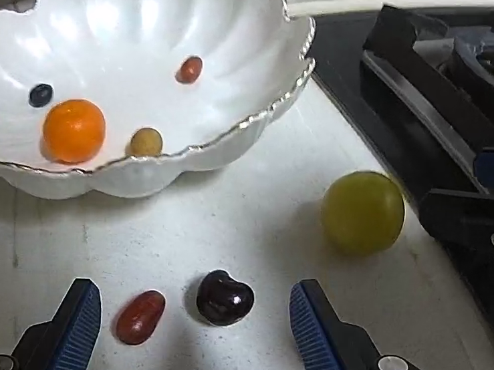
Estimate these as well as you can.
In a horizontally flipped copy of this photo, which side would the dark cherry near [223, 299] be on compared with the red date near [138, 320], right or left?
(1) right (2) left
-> 2
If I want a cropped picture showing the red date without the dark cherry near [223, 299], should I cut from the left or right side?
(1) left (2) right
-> 2
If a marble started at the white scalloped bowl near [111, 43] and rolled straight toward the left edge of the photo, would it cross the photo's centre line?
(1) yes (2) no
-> 2
